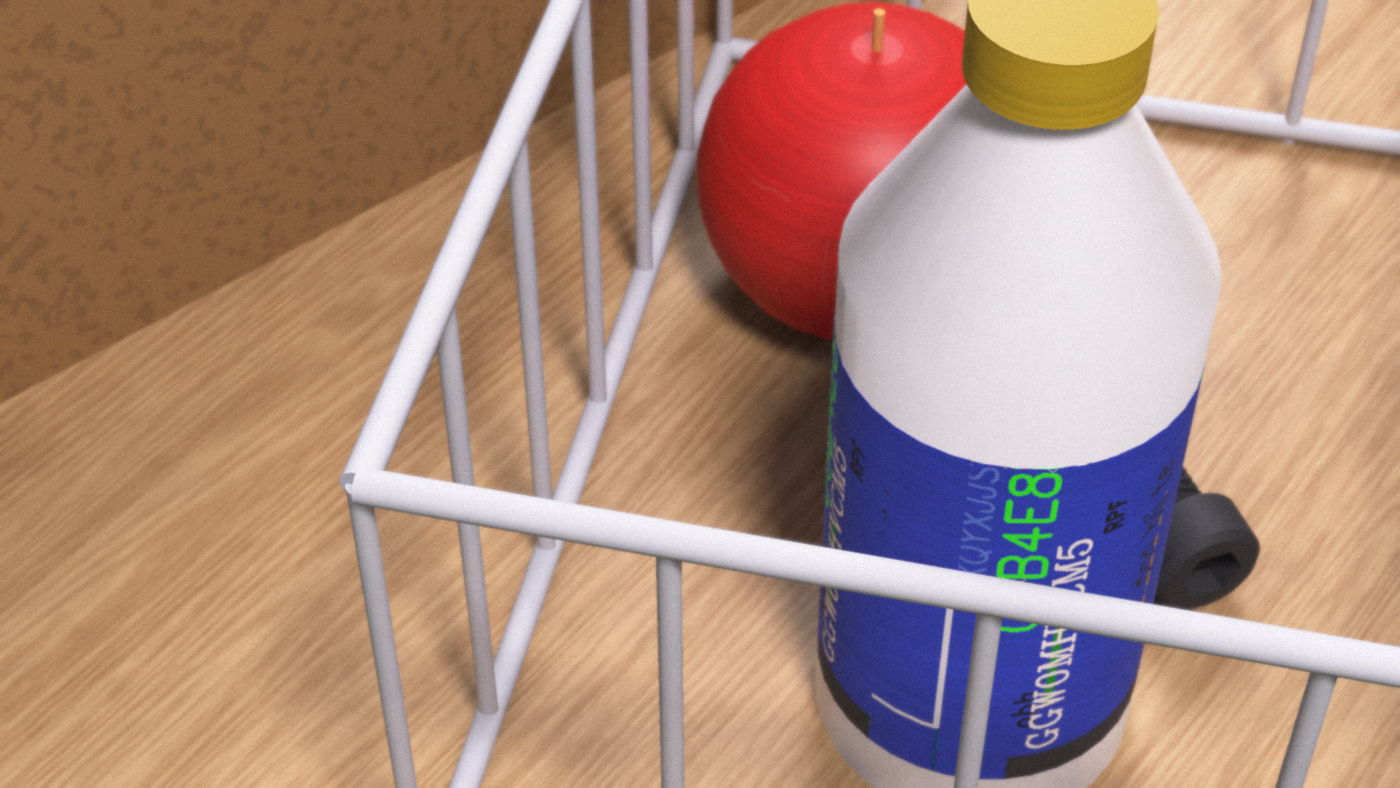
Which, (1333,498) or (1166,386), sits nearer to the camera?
(1166,386)

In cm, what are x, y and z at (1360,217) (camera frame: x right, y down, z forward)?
(16.8, -4.5, 61.4)

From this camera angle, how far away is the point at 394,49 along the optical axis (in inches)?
23.20

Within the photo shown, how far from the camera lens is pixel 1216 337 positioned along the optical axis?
1.918 ft

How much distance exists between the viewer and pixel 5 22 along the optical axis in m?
0.508

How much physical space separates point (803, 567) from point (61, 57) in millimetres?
240

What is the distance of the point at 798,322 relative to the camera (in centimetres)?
55.9

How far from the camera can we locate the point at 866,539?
446 millimetres

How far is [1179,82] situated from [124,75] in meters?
0.282

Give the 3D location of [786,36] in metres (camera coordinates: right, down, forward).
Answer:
(0.020, -0.082, 0.553)

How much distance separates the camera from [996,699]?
0.460 metres

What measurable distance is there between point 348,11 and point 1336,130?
10.07 inches

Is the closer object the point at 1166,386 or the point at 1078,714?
the point at 1166,386

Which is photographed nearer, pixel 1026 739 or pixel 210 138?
pixel 1026 739

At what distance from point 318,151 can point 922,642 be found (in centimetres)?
22.1

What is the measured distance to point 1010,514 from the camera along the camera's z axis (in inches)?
16.54

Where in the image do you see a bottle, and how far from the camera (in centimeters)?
(1012, 396), 39.9 centimeters

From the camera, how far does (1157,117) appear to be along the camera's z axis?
63.5cm
